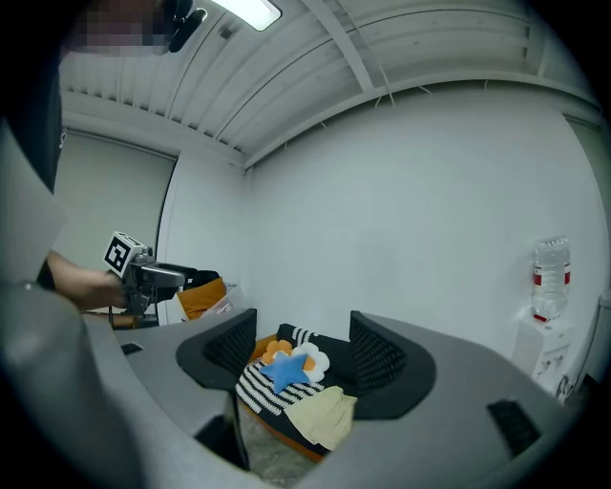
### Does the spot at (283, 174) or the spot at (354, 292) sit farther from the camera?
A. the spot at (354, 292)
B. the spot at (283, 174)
B

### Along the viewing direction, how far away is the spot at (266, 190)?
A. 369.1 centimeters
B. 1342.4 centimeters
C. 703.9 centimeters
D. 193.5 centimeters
D

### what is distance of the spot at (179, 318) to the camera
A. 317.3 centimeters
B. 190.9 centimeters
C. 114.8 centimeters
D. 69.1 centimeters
C

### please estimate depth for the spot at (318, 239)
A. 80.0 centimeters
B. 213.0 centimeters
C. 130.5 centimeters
C

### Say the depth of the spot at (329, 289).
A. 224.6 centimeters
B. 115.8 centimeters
B

